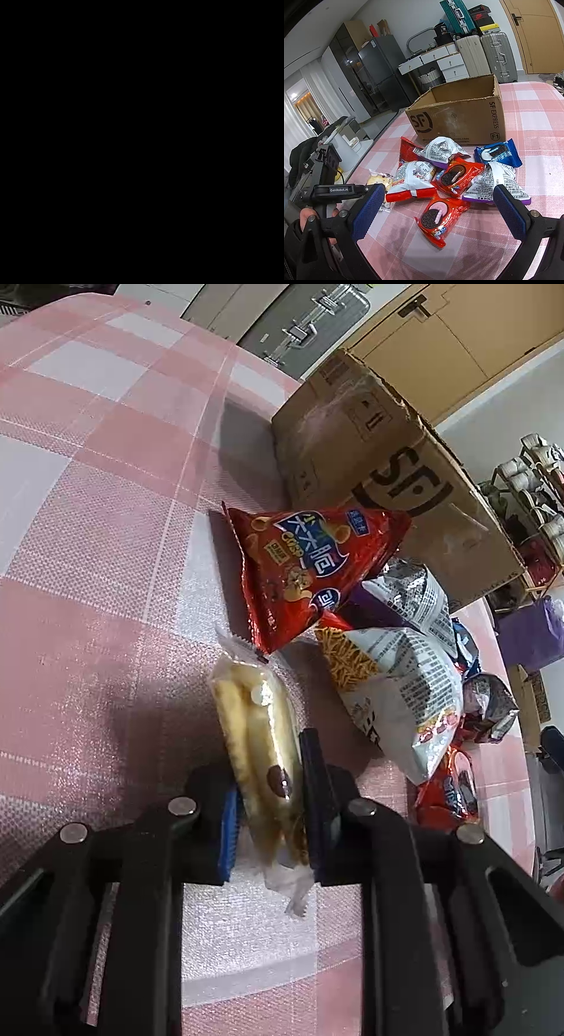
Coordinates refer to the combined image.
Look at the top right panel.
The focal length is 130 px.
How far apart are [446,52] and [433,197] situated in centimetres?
215.0

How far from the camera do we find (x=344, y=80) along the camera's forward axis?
9.770 feet

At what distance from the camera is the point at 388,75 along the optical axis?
2397mm

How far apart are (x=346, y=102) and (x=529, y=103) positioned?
14.017ft

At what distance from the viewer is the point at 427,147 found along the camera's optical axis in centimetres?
28.1

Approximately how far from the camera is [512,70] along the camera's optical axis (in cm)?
145.2

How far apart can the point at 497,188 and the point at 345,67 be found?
400.6 cm

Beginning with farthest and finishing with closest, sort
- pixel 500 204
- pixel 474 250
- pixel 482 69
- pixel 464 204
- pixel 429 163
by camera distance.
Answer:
pixel 482 69 > pixel 429 163 > pixel 464 204 > pixel 474 250 > pixel 500 204

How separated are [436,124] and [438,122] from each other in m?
0.011

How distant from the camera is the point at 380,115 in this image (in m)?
3.438

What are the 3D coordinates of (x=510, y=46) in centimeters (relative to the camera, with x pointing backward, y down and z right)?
(-155.9, -178.0, 149.7)

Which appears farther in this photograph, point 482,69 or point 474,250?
point 482,69

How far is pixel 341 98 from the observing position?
3.334 metres

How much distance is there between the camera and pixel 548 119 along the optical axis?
0.761 ft

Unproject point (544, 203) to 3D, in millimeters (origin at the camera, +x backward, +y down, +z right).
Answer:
(-121, 97, 185)

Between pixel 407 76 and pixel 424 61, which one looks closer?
pixel 424 61

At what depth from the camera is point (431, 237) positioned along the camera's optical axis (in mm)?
158

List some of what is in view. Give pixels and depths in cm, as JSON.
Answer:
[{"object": "open cardboard box", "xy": [458, 116], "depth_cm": 26.3}, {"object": "blue cookie pack", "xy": [497, 154], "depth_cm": 21.0}]
